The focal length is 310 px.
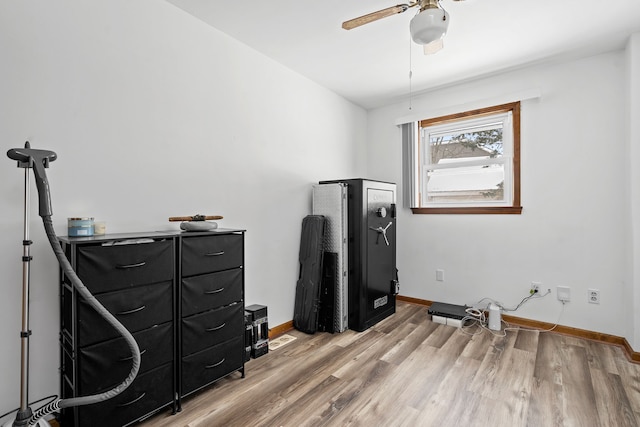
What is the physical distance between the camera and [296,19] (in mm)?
2215

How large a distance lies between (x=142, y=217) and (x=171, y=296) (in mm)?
569

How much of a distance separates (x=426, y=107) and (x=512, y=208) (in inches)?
57.5

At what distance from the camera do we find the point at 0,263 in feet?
4.78

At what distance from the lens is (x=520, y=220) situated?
3041mm

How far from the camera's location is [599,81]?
267 cm

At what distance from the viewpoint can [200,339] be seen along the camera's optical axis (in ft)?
6.03

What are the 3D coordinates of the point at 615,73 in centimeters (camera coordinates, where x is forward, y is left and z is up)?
(261, -246, 117)

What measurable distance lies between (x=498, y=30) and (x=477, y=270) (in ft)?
7.24

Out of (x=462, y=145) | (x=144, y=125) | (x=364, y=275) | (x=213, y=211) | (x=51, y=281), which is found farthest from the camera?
(x=462, y=145)

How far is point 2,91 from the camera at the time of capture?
57.4 inches

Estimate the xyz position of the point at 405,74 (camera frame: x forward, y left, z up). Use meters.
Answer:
(3.11, -0.85, 1.38)

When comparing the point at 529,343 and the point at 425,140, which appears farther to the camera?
the point at 425,140

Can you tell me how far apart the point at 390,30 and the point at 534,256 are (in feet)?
7.92

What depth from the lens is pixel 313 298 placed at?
2.85 metres

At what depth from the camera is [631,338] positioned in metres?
2.37

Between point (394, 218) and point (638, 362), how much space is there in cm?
213

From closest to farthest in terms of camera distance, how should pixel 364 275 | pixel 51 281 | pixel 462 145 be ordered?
1. pixel 51 281
2. pixel 364 275
3. pixel 462 145

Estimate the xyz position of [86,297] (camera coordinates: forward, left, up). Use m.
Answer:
(1.28, 0.95, -0.34)

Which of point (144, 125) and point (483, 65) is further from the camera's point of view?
point (483, 65)

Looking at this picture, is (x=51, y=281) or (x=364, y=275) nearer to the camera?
(x=51, y=281)

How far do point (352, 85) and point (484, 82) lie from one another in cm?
135

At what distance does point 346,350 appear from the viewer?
2523mm
